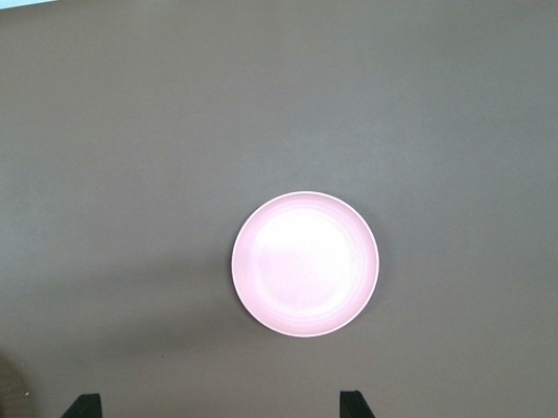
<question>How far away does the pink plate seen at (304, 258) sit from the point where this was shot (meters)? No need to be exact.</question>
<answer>0.56 meters.</answer>
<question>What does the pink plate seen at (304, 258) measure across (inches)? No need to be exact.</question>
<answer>8 inches.</answer>
